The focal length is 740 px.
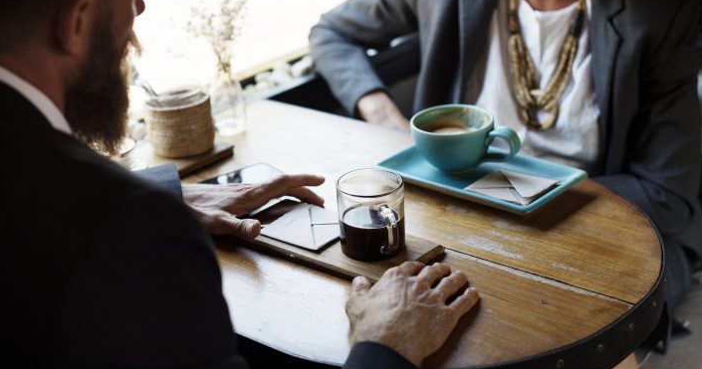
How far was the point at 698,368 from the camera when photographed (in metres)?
1.59

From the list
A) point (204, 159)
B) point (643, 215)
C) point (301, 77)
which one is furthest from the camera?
point (301, 77)

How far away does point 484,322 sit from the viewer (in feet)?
3.18

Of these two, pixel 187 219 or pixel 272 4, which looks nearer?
pixel 187 219

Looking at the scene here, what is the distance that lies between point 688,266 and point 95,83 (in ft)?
4.86

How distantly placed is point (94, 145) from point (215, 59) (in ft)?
2.19

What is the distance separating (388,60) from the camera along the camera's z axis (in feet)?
7.99

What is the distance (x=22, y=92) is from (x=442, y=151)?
0.76m

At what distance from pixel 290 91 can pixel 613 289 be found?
1.34 metres

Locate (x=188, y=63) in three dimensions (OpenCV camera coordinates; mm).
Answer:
(-466, -349, 2115)

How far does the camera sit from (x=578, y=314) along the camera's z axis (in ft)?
3.20

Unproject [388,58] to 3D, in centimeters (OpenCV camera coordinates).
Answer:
(12, -42, 243)

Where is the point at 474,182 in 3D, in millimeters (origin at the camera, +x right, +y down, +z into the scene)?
(222, -4, 1328)

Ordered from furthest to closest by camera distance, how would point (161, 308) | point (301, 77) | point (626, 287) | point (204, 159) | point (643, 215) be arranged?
1. point (301, 77)
2. point (204, 159)
3. point (643, 215)
4. point (626, 287)
5. point (161, 308)

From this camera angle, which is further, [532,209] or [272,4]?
[272,4]

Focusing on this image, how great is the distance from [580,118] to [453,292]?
0.96m

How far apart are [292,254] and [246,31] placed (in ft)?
4.00

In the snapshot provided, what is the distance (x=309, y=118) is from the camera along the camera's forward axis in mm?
1725

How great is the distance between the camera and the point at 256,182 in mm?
1352

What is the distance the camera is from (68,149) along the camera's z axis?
73 centimetres

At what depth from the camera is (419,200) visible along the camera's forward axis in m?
1.31

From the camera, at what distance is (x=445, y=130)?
1404mm

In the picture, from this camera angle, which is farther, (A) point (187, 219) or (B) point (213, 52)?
(B) point (213, 52)
